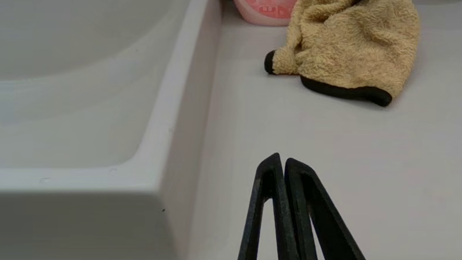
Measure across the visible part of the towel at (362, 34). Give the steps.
Physical size: about 12.2 cm
Endpoints: (293, 8), (415, 55)
Size in the image = sqrt((415 - 293)^2 + (55 - 8)^2) = 131 px
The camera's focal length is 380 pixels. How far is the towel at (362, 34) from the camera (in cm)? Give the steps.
Distance = focal length * physical size / size in the image = 380 * 12.2 / 131 = 35.4 cm
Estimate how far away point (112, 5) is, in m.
0.400
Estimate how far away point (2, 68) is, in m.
0.433
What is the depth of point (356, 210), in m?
0.232
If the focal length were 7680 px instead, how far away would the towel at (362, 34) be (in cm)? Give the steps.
Distance = focal length * physical size / size in the image = 7680 * 12.2 / 131 = 715.2 cm
